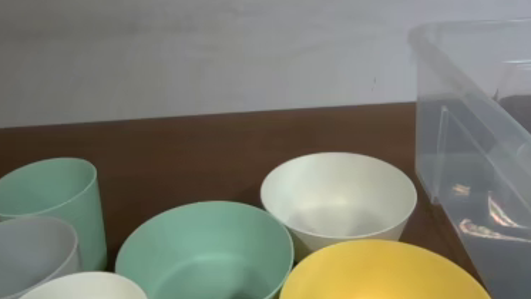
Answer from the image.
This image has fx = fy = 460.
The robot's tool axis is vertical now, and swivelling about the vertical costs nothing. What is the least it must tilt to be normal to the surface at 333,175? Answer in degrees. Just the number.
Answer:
76
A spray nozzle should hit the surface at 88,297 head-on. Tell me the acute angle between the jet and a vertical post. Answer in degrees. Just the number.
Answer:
83
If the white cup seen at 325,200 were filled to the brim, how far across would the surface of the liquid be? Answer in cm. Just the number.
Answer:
11.0
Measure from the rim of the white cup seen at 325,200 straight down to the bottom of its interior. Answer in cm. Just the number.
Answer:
4.5
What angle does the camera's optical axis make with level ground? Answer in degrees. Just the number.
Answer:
28
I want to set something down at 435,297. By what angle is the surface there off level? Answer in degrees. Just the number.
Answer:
75
